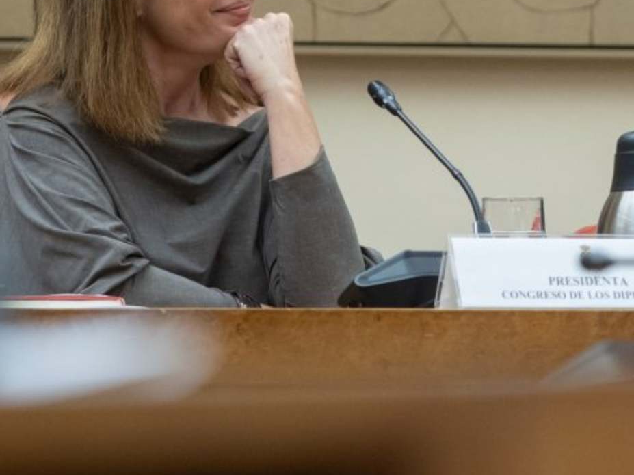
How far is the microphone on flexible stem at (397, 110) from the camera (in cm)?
559.3
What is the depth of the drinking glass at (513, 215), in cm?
540.9
